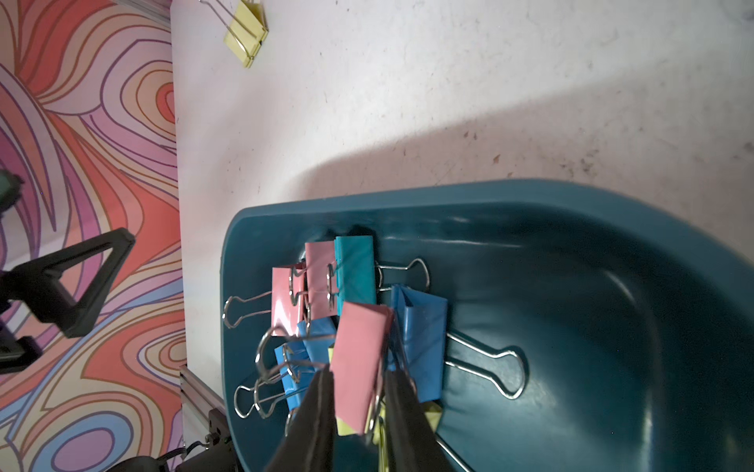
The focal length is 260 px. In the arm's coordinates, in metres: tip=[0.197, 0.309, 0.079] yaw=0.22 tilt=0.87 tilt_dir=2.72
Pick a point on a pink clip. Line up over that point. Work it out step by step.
Pink clip: pixel (365, 320)
Where the gripper would land: (448, 338)
Offset right in the image ≈ -0.018 m
Offset up in the image ≈ 0.015 m
Image right, in the arm's axes = (cos(yaw), sin(yaw)) = (cos(0.22), sin(0.22)) = (0.976, 0.218)
Image up, in the arm's axes = (-sin(yaw), cos(yaw)) = (-0.218, 0.976)
Move = offset right × image right + offset up × image up = -0.018 × (0.976, 0.218) + 0.015 × (-0.218, 0.976) = (-0.021, 0.011) m
Target = tip + move = (0.197, 0.309) + (-0.021, 0.011) = (0.176, 0.320) m
Length of the move = √((-0.021)² + 0.011²) = 0.024 m
Lined up before the move (within 0.02 m)? 0.024 ≥ 0.02, so no
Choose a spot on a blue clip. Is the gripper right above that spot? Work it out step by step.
Blue clip: pixel (354, 248)
Where the gripper would land: (448, 338)
Offset right in the image ≈ -0.057 m
Offset up in the image ≈ 0.043 m
Image right, in the arm's axes = (cos(yaw), sin(yaw)) = (cos(0.22), sin(0.22)) = (0.976, 0.218)
Image up, in the arm's axes = (-sin(yaw), cos(yaw)) = (-0.218, 0.976)
Move = offset right × image right + offset up × image up = -0.057 × (0.976, 0.218) + 0.043 × (-0.218, 0.976) = (-0.065, 0.030) m
Target = tip + move = (0.197, 0.309) + (-0.065, 0.030) = (0.132, 0.339) m
Length of the move = √((-0.065)² + 0.030²) = 0.072 m
Lined up (within 0.02 m)? 0.072 ≥ 0.02, so no
